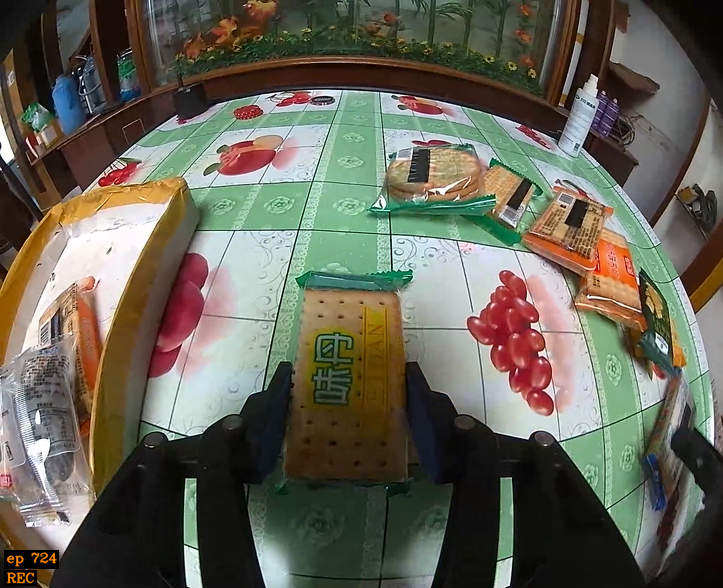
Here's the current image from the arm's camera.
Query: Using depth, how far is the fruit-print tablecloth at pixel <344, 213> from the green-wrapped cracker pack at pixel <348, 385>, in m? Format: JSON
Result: {"result_m": 0.124}
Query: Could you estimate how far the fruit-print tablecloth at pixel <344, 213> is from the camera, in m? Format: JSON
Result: {"result_m": 0.189}
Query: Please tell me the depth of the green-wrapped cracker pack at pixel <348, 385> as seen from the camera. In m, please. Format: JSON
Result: {"result_m": 0.106}
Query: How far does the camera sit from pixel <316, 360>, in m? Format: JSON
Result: {"result_m": 0.111}
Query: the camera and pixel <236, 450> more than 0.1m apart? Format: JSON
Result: {"result": false}
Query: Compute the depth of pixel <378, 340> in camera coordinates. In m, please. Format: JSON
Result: {"result_m": 0.118}
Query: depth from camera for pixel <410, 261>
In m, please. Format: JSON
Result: {"result_m": 0.165}
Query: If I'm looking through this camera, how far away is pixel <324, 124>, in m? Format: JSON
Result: {"result_m": 0.284}
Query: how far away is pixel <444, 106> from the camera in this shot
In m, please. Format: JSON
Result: {"result_m": 0.356}
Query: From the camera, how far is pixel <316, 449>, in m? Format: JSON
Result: {"result_m": 0.091}
